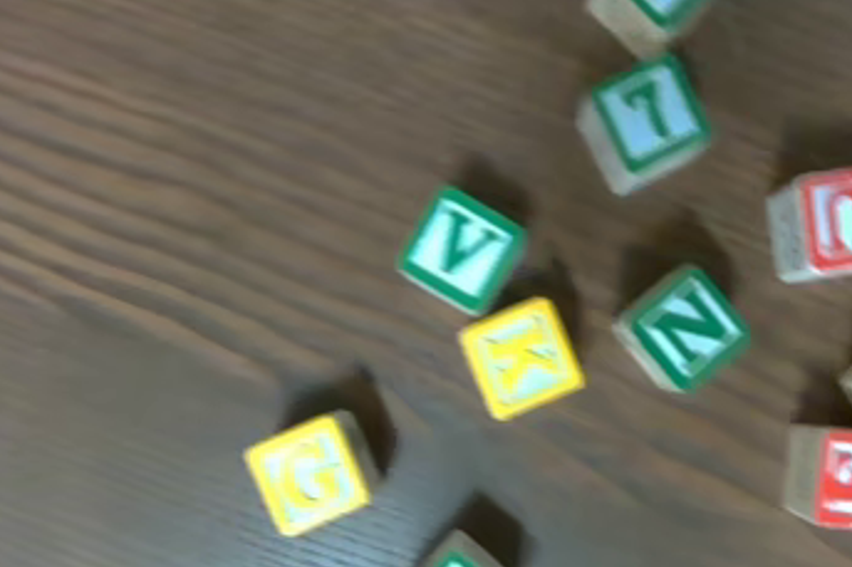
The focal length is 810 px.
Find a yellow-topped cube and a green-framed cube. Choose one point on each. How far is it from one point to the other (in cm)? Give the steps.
Yellow-topped cube: pixel (516, 345), depth ≈ 25.0 cm
Green-framed cube: pixel (459, 258), depth ≈ 24.9 cm
Difference in the image plane ≈ 3.2 cm
Depth difference = 25.0 - 24.9 = 0.1 cm
Straight-line distance = √(difference in the image plane² + depth difference²) = √(3.2² + 0.1²) = 3.2 cm
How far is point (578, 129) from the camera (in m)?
0.278
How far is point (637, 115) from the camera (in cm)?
24.9
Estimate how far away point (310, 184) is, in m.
0.277
